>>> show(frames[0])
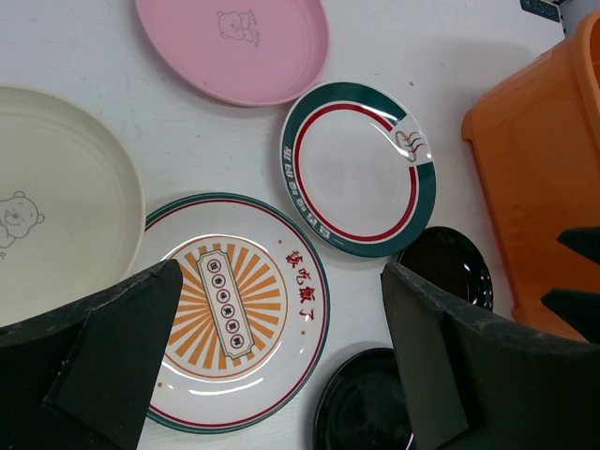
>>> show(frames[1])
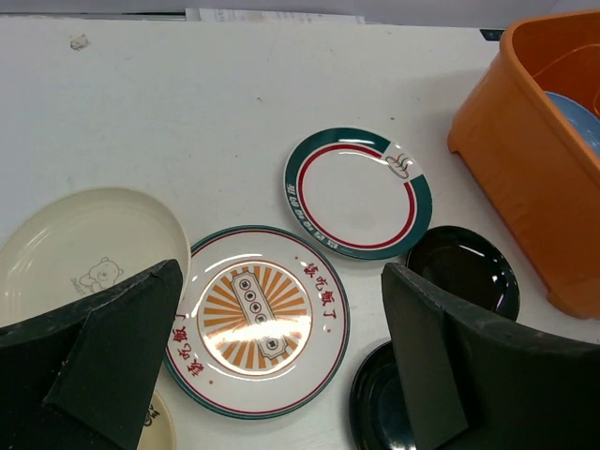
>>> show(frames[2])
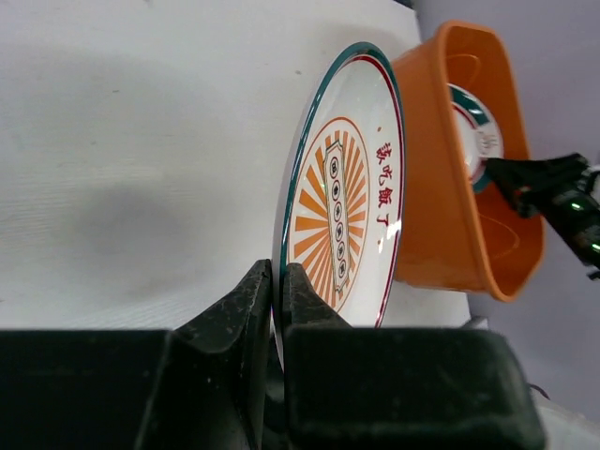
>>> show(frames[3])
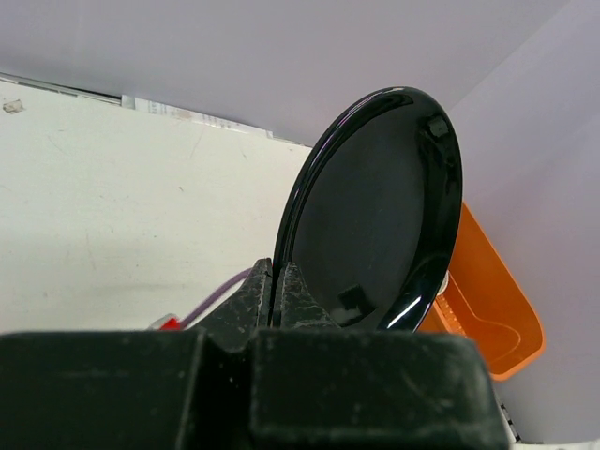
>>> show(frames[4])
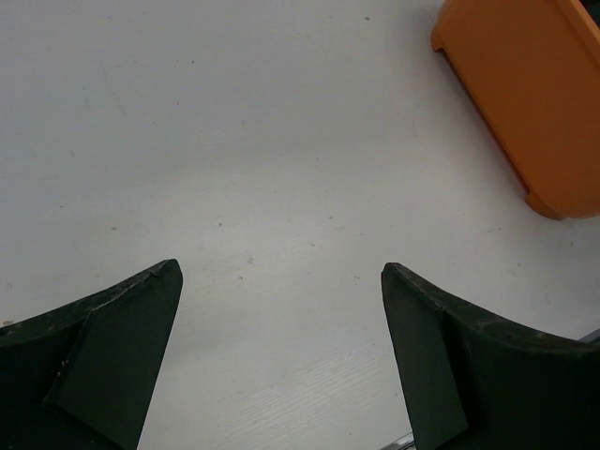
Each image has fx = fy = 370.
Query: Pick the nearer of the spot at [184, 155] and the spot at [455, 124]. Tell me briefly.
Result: The spot at [184, 155].
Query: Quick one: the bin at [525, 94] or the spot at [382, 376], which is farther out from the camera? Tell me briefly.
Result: The bin at [525, 94] is further.
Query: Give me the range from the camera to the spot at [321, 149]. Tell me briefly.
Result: It's roughly 406 millimeters from the lens.
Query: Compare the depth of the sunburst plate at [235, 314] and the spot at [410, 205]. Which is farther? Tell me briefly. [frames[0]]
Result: The spot at [410, 205] is farther.
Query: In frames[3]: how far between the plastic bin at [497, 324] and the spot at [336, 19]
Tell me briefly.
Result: Looks like 649 millimeters.
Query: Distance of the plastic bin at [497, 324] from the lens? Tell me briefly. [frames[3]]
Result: Estimated at 714 millimeters.
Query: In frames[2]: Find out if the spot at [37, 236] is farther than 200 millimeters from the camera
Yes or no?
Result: Yes
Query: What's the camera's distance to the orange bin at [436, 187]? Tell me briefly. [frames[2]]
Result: Roughly 475 millimeters.
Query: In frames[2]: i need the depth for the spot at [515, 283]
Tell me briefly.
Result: Roughly 545 millimeters from the viewpoint.
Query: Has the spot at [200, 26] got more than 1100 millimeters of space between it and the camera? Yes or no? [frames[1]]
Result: No
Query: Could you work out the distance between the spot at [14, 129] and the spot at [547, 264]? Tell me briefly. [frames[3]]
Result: ~969 millimeters
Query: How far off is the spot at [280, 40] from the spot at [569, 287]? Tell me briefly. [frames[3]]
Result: Around 724 millimeters, point to point.
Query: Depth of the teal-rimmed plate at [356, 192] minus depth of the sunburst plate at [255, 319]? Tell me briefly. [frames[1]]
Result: Just about 100 millimeters.
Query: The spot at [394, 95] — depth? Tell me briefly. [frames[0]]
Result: Around 462 millimeters.
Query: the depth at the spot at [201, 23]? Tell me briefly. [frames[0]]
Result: Around 370 millimeters.
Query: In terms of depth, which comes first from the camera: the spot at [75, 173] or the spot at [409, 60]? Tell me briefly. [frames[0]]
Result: Closer: the spot at [75, 173]
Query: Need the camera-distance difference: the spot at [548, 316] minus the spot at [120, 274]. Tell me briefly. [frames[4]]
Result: 114 millimeters.
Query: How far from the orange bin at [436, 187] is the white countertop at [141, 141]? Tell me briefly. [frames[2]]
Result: Looks like 355 millimeters.
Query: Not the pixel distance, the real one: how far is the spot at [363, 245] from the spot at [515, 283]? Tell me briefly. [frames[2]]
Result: The distance is about 413 millimeters.
